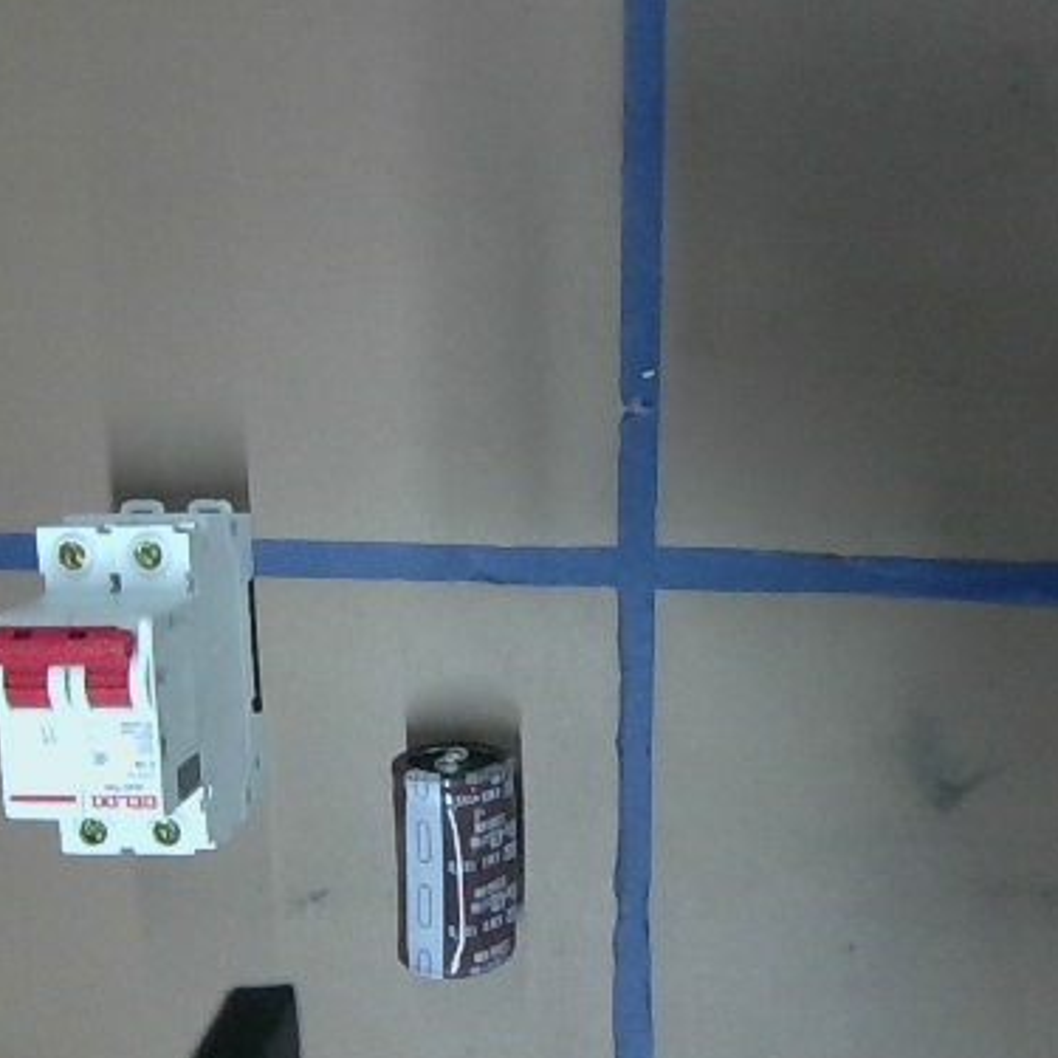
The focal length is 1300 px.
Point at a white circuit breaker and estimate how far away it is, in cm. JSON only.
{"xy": [122, 675], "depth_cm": 27.7}
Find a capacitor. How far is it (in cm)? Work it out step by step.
Position in the image: (455, 791)
Edges: (455, 742), (464, 976)
Span in the image = sqrt((464 - 455)**2 + (976 - 742)**2) = 234 px
True span ~ 5.7 cm
Distance = focal length * true span / span in the image = 1300 * 5.7 / 234 = 31.7 cm
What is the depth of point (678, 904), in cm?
34.5
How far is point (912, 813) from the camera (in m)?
0.337
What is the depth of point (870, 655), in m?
0.332
